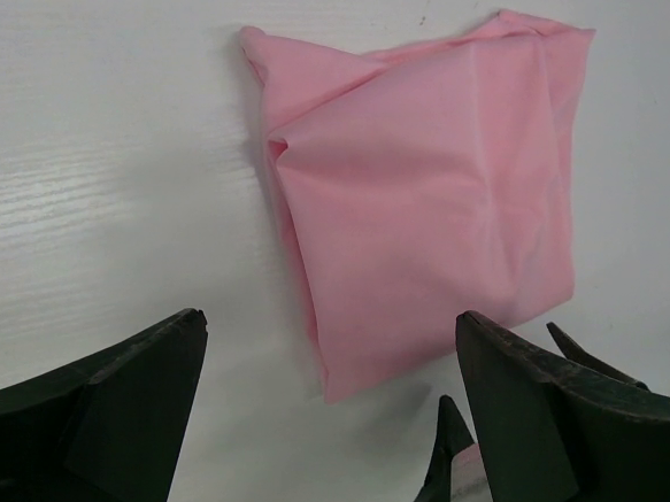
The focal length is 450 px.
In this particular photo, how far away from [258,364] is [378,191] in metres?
0.13

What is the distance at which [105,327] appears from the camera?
0.811 feet

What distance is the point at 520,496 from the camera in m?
0.09

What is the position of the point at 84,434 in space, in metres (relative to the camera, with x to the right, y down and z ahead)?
(-0.045, 0.033, 0.081)

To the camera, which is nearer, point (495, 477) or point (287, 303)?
point (495, 477)

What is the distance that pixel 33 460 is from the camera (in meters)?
0.07

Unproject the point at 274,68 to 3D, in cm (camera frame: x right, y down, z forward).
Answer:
(-3.4, -10.2, 25.6)

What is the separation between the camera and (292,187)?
10.17 inches

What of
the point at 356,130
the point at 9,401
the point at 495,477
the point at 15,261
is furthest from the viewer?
the point at 356,130

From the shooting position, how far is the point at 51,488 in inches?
2.82

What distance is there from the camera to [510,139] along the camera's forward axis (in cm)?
32.5

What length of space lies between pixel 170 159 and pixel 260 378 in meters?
0.14

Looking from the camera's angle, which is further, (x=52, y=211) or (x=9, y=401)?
(x=52, y=211)

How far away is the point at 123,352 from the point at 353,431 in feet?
0.81

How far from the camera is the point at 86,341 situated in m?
0.24

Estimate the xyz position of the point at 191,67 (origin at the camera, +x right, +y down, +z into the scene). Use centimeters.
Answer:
(-7.7, -9.9, 24.6)

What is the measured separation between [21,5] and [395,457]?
0.35 meters

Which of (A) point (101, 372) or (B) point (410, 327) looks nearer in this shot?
(A) point (101, 372)

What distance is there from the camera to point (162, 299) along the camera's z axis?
0.26 meters

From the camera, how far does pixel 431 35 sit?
0.29 m

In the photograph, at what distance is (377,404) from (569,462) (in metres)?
0.26

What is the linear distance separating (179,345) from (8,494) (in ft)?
0.20

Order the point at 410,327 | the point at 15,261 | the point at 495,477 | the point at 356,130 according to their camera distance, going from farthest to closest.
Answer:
1. the point at 410,327
2. the point at 356,130
3. the point at 15,261
4. the point at 495,477
